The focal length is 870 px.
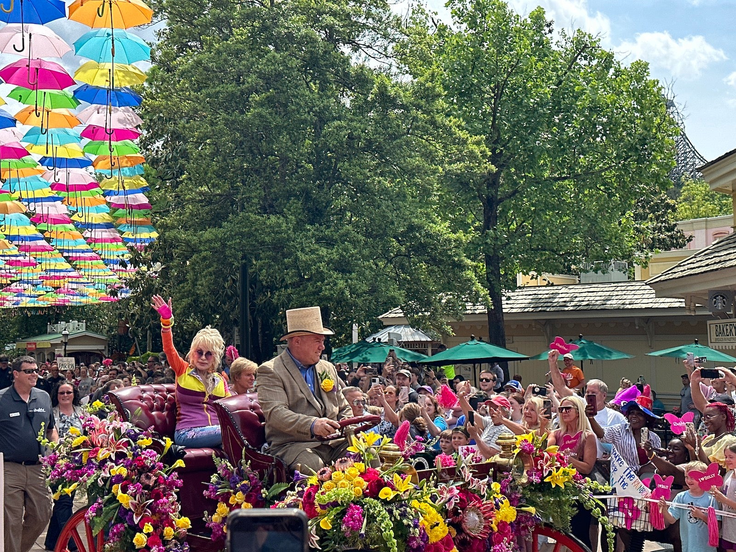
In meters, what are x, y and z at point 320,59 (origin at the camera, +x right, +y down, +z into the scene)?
(-1.29, -5.92, 23.70)

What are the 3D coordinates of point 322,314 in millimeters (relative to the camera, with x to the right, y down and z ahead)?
(-1260, 1068, 24141)

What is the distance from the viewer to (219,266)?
2392cm

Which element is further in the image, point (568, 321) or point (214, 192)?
point (568, 321)

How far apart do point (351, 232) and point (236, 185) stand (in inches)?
149

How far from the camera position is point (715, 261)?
13.3 meters

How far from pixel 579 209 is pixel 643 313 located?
409 cm

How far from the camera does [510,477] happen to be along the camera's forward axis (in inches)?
235

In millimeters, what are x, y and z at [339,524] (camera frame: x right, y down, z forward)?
(-161, 1413, 4941)

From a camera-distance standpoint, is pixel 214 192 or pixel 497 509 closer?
pixel 497 509

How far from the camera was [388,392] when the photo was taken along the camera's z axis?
11.6m

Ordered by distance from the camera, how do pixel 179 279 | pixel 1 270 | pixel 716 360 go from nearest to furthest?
1. pixel 716 360
2. pixel 179 279
3. pixel 1 270

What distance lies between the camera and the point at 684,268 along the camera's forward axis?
14.5m

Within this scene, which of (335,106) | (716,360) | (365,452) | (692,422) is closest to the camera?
(365,452)

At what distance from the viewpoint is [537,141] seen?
90.1 feet

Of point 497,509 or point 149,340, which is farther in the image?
point 149,340

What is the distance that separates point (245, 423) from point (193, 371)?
1524 millimetres

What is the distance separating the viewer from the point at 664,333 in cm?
2694

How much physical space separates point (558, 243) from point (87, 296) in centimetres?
2726

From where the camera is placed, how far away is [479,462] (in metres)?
6.18

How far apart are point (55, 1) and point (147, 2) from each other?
17001mm

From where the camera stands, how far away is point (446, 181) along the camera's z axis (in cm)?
2633

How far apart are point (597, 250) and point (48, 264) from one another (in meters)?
19.8
